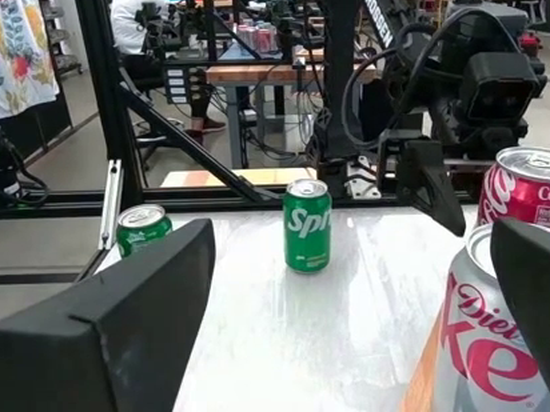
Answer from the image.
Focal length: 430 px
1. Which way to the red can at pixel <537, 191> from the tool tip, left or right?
right
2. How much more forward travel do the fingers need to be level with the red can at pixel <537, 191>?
14.6 cm
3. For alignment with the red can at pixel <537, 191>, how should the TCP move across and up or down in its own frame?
12.4 cm right; 4.6 cm down
